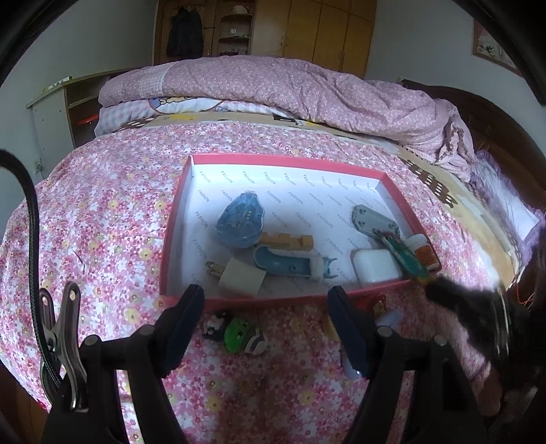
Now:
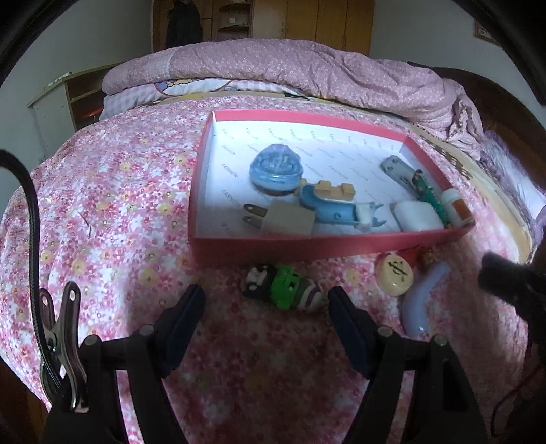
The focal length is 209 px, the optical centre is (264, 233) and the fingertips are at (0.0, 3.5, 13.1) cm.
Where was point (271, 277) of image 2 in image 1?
[226, 324]
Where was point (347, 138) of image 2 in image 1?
[322, 178]
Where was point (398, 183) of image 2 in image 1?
[363, 229]
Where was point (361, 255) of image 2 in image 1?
[310, 305]
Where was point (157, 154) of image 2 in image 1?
[141, 195]
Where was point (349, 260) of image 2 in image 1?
[299, 308]
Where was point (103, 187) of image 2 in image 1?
[93, 226]
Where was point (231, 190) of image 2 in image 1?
[200, 240]
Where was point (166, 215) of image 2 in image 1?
[146, 260]
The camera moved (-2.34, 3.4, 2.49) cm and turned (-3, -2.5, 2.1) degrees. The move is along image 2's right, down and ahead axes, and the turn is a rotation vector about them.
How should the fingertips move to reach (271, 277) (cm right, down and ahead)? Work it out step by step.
Same point in image 1: (226, 324)
Lens distortion: too large to triangulate
Depth ≈ 11.9 cm
Right of the camera = (x - centre x) · depth / focal length = (271 - 264) · 11.9 / 209 = 0.4 cm
Down from the camera = (y - centre y) · depth / focal length = (277 - 233) · 11.9 / 209 = 2.5 cm
Offset = (right, down, depth) - fingertips = (0.4, 2.5, 11.9) - (0.0, 3.5, 13.1) = (0.4, -1.0, -1.2) cm
Would closing now pinch that exact spot? maybe
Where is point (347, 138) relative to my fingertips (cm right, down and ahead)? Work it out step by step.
Same point in image 1: (322, 178)
Lens distortion: too large to triangulate
Depth ≈ 24.2 cm
Right of the camera ≈ 11.2 cm
Down from the camera ≈ -12.7 cm
Offset = (right, down, depth) - fingertips = (11.2, -12.7, 24.2) - (0.0, 3.5, 13.1) = (11.2, -16.2, 11.1) cm
Would closing now pinch that exact spot? no
